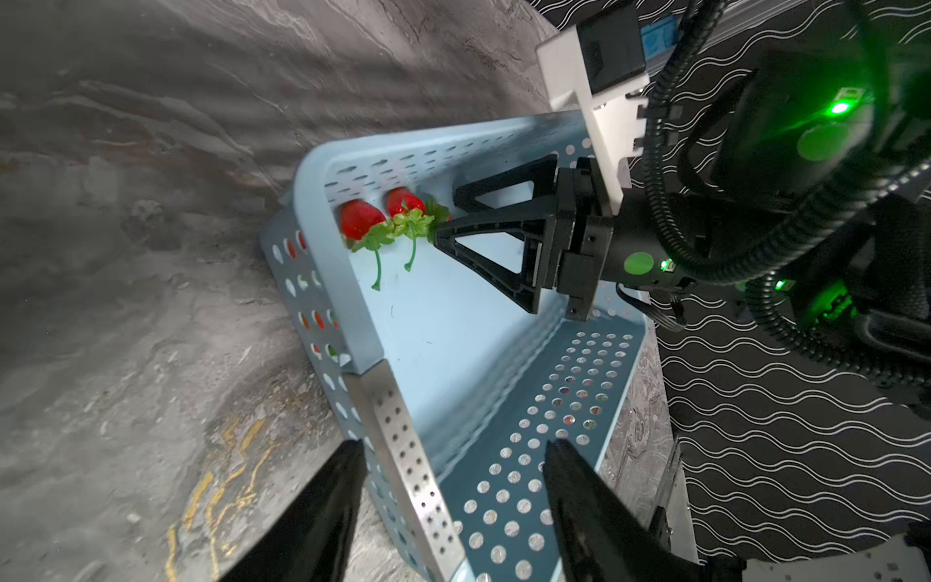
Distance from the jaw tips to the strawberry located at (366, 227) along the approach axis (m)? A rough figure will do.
About 0.11 m.
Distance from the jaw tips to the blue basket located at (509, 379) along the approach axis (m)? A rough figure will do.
About 0.16 m.
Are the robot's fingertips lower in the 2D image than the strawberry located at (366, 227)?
Yes.
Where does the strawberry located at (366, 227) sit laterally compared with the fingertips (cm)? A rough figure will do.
5 cm to the left.
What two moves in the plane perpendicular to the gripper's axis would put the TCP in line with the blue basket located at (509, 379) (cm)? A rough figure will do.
5 cm to the right and 12 cm down.
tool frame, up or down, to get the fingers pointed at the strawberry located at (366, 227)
Up.
